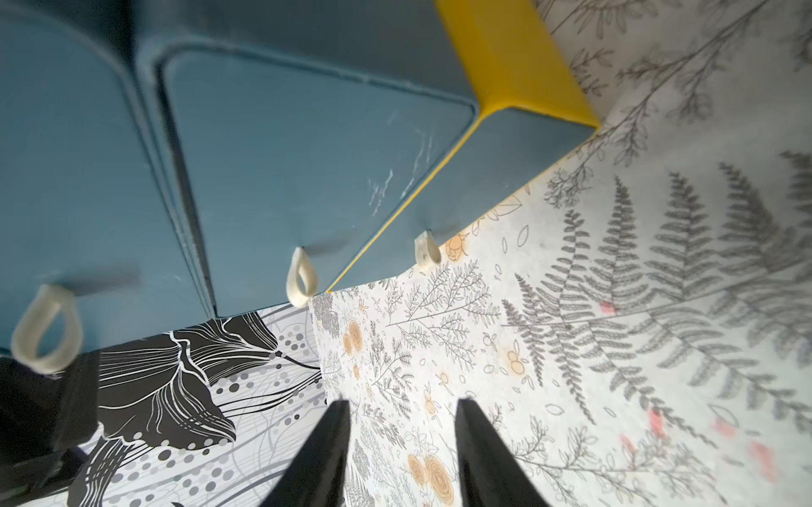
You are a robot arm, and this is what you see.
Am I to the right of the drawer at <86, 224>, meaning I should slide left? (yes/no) Yes
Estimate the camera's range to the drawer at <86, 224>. 6.6cm
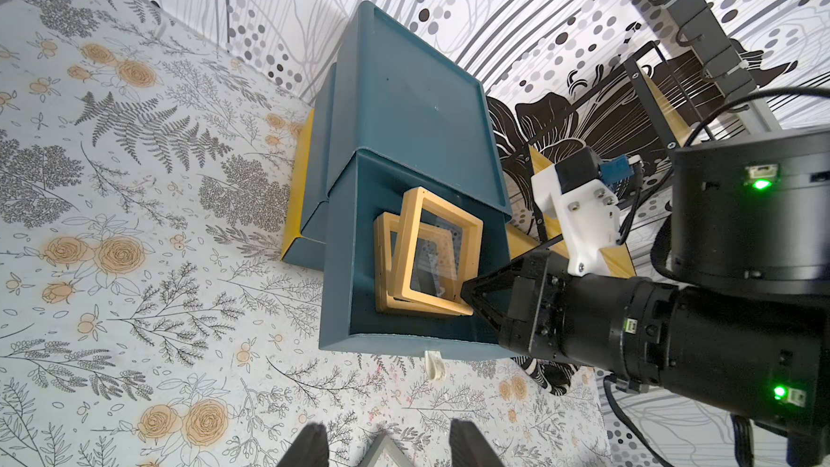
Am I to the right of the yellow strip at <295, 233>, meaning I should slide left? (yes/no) Yes
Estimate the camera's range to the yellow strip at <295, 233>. 37.2cm
